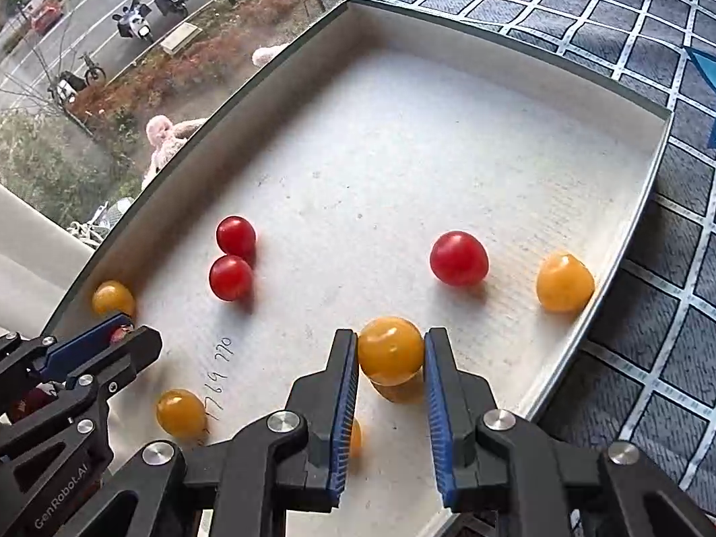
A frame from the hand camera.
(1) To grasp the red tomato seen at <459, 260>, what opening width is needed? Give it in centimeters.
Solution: 2.3 cm
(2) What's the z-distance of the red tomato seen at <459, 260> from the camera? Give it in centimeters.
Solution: 16.2 cm
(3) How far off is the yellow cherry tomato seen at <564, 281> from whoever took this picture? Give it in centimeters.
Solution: 15.0 cm
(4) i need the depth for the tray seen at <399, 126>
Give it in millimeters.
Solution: 223 mm
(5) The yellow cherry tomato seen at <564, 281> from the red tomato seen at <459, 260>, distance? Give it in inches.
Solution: 1.7 in
